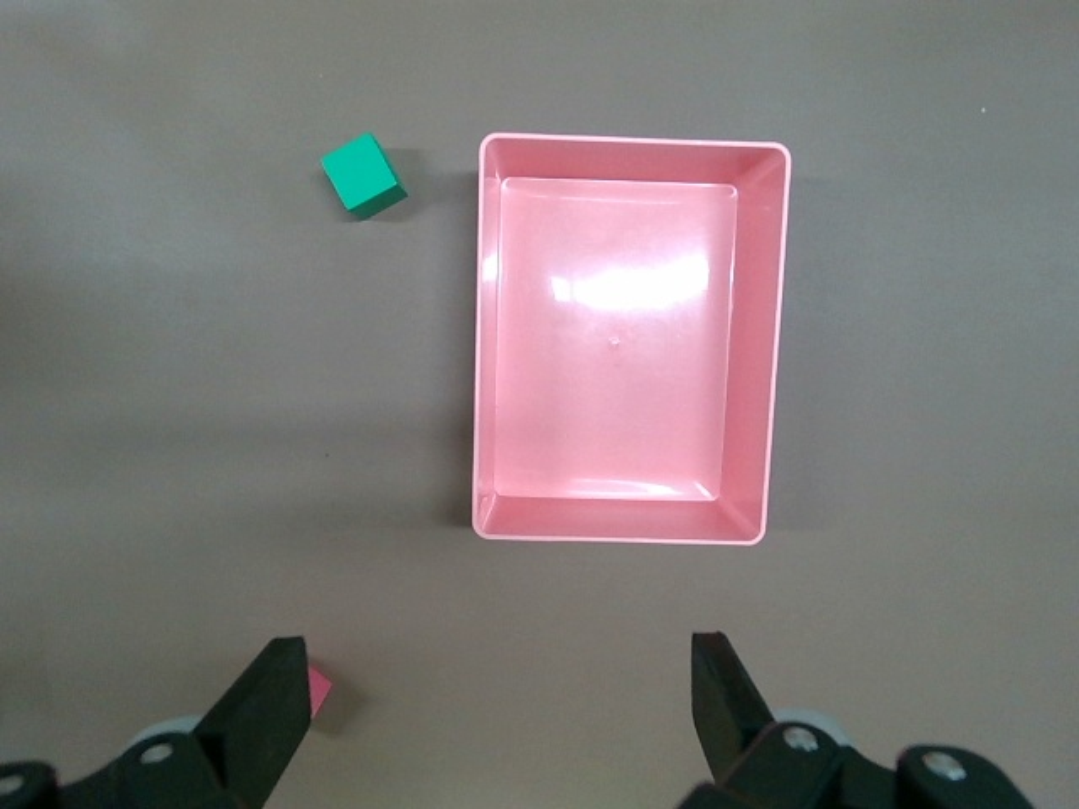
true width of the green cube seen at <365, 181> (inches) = 2
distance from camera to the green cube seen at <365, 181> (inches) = 21
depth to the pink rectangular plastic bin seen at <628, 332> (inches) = 24
